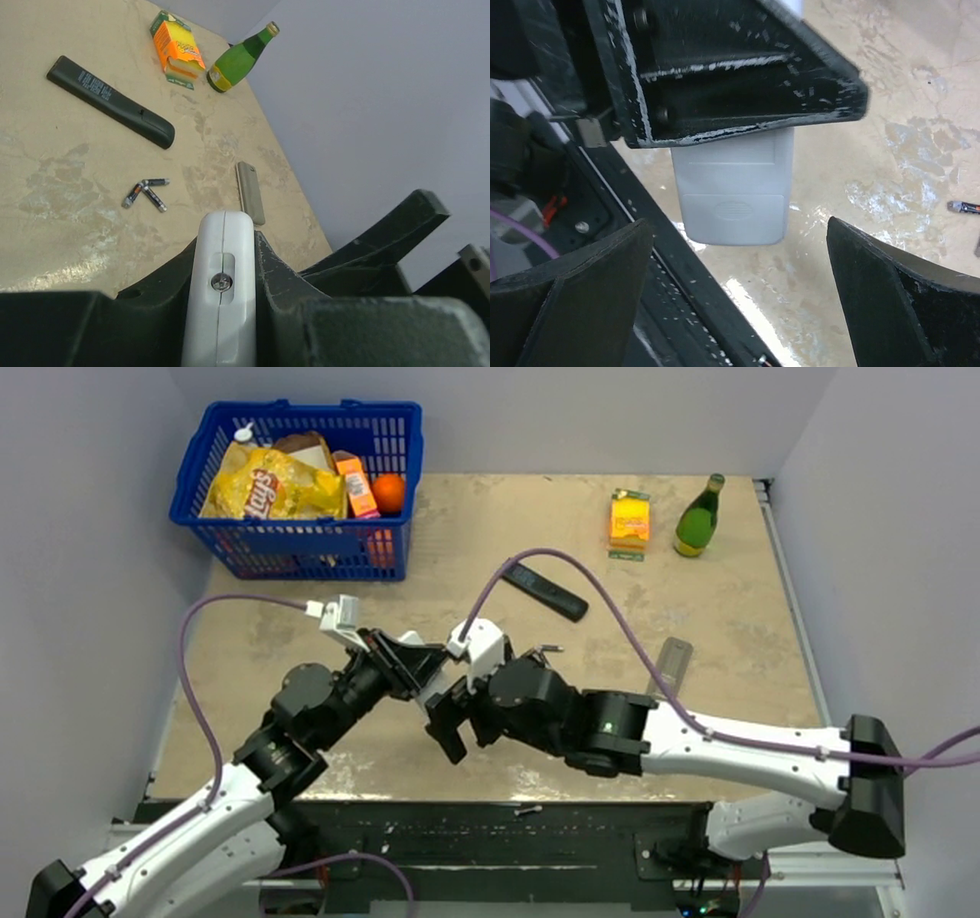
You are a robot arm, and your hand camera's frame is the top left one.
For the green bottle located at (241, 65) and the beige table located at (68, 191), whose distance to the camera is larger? Looks like the green bottle.
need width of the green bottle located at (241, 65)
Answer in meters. That'd be about 0.059m.
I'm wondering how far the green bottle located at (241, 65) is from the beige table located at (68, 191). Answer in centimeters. About 44.8cm apart.
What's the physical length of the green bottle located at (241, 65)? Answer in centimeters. I'd guess 18.5cm.
